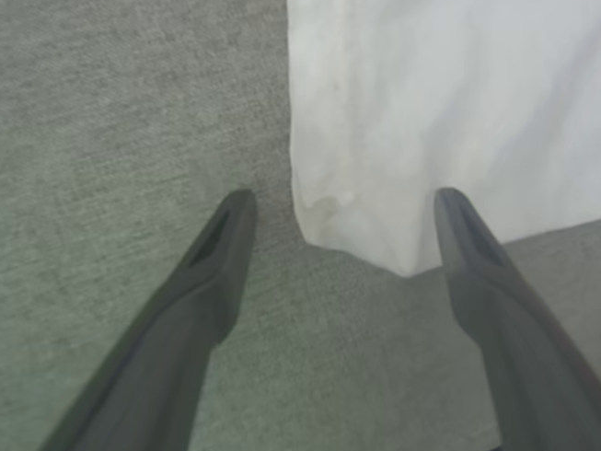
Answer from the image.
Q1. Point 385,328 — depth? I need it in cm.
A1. The depth is 12.5 cm.

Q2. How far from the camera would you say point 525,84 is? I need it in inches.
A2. Around 4.6 in.

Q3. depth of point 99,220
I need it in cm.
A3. That's 11.5 cm.

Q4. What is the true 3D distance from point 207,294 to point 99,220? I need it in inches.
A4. Best guess: 1.8 in.

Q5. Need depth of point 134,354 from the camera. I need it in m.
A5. Roughly 0.072 m.

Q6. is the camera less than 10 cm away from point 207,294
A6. Yes

